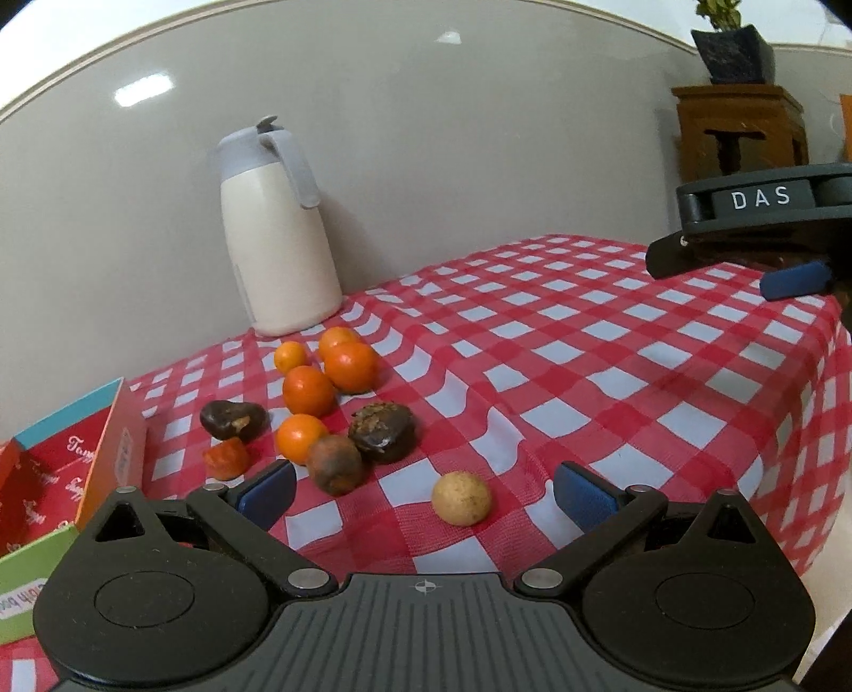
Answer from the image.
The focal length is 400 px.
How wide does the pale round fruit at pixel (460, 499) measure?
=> Roughly 2.7 centimeters.
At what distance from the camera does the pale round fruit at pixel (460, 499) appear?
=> The camera is 16.2 centimeters from the pale round fruit at pixel (460, 499).
